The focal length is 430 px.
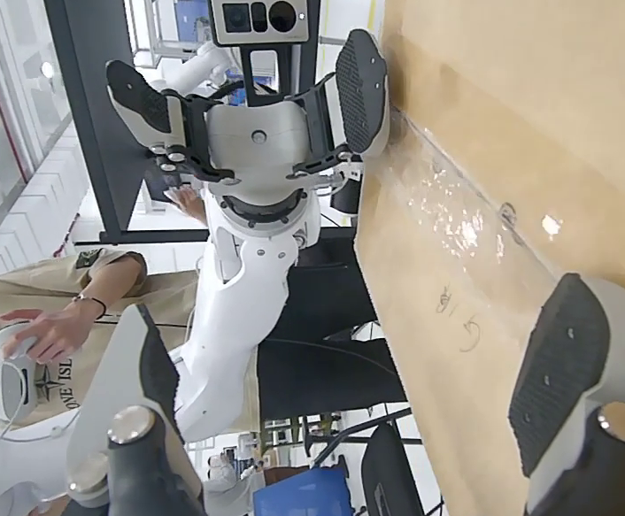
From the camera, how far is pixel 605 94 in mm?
92

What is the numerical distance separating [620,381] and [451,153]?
120 millimetres

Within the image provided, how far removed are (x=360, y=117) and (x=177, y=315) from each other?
78.3cm

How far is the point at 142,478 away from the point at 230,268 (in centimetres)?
36.2

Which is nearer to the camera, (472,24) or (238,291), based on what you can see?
(472,24)

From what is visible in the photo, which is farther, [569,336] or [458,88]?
[458,88]

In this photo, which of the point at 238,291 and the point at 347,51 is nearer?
the point at 347,51

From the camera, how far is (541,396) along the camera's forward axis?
82mm

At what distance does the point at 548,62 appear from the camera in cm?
11.0

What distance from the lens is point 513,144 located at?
129 mm

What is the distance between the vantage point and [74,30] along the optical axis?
1.986 ft

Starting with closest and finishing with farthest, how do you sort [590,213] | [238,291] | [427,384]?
[590,213] < [427,384] < [238,291]

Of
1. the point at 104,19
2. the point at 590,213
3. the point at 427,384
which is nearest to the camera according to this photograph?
the point at 590,213

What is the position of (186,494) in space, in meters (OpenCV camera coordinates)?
(-0.020, 0.037, 0.070)

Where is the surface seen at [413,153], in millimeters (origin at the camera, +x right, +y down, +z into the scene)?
(49, -49, 205)

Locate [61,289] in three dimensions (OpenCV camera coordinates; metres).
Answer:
(-0.492, 0.068, 0.921)

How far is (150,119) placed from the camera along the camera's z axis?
22.0cm

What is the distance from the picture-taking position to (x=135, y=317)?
114 mm

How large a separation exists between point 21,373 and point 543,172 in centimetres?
97.8

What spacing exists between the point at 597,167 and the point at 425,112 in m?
0.10

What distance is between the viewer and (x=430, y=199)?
191mm

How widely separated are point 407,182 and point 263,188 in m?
0.12

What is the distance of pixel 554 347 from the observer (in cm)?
8.5
